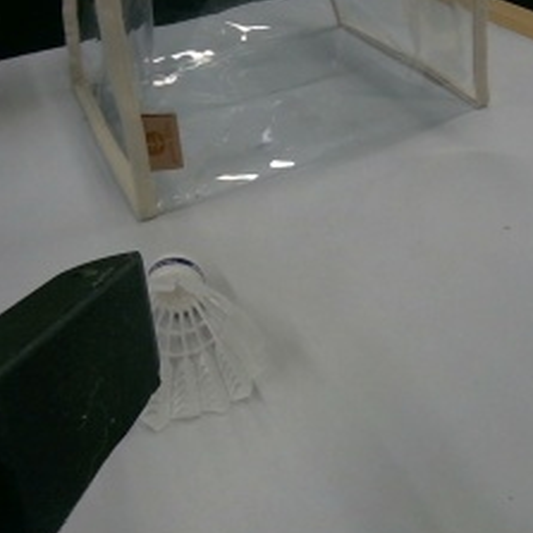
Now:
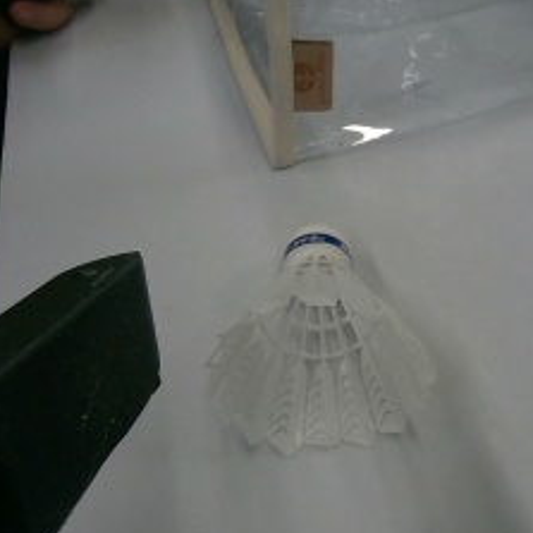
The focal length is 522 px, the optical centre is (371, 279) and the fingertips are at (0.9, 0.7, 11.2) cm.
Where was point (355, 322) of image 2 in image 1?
[209, 323]
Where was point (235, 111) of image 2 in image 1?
[103, 178]
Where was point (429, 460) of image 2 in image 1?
[272, 413]
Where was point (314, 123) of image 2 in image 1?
[171, 180]
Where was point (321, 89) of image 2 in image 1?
[171, 151]
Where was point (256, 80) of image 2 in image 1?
[121, 151]
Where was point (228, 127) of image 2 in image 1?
[97, 192]
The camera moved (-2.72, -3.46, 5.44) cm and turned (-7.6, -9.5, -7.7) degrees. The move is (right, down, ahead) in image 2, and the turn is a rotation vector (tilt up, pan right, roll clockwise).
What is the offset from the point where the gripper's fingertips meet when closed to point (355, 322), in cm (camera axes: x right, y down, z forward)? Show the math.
In image 1: (209, 323)
Lens distortion: small
Without the rotation = (209, 323) rotated by (7.6, 9.5, 7.7) degrees = (300, 238)
Disparity in y = 238 - 322 = -84 px
Pixels from centre = 238 - 279 = -41 px
Depth = (focal length × move down - pixels from centre × move ahead) / disparity = (522 × (-3.46) - (-41) × 5.44) / (-84) = (-1806.12 - (-223.04)) / (-84) = -1583.08 / (-84) = 18.8 cm
Right of the camera = (x - centre x) × depth / focal length = (355 - 371) × 18.8 / 522 = -0.6 cm
Down from the camera = (y - centre y) × depth / focal length = (322 - 279) × 18.8 / 522 = 1.5 cm
From the fingertips = (right, down, depth) - fingertips = (-0.6, 1.5, 18.8) - (0.9, 0.7, 11.2) = (-1.5, 0.8, 7.6) cm
Is that point where the fingertips would close? no
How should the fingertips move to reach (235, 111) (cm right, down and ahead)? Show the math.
In image 1: (103, 178)
Lens distortion: small
Without the rotation = (103, 178) rotated by (7.6, 9.5, 7.7) degrees = (216, 84)
Disparity in y = 84 - 111 = -27 px
Pixels from centre = 84 - 279 = -195 px
Depth = (focal length × move down - pixels from centre × move ahead) / disparity = (522 × (-3.46) - (-195) × 5.44) / (-27) = (-1806.12 - (-1060.8)) / (-27) = -745.32 / (-27) = 27.6 cm
Right of the camera = (x - centre x) × depth / focal length = (235 - 371) × 27.6 / 522 = -7.2 cm
Down from the camera = (y - centre y) × depth / focal length = (111 - 279) × 27.6 / 522 = -8.9 cm
From the fingertips = (right, down, depth) - fingertips = (-7.2, -8.9, 27.6) - (0.9, 0.7, 11.2) = (-8.1, -9.6, 16.4) cm
Is that point where the fingertips would close? no
